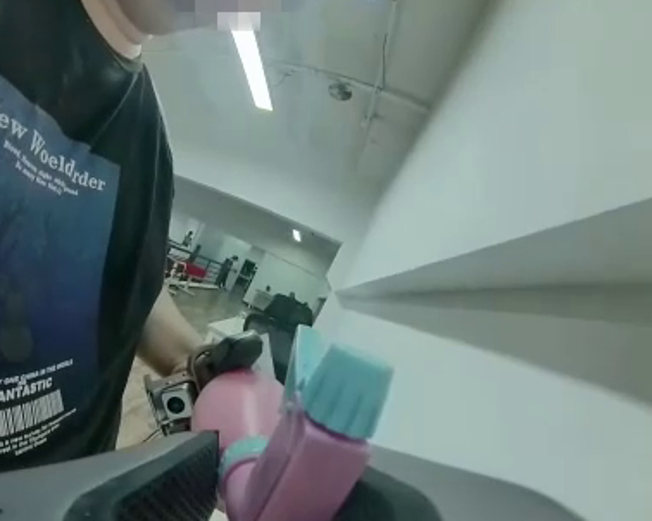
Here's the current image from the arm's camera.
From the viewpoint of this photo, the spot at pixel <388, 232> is 1.67 metres away.
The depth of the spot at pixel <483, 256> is 0.54 metres.
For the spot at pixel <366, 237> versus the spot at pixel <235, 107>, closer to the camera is the spot at pixel <366, 237>.
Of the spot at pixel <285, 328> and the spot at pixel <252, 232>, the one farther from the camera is the spot at pixel <252, 232>.
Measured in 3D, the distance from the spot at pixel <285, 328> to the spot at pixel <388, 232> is 0.90 metres.
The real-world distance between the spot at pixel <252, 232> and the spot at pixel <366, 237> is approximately 2.65 metres.
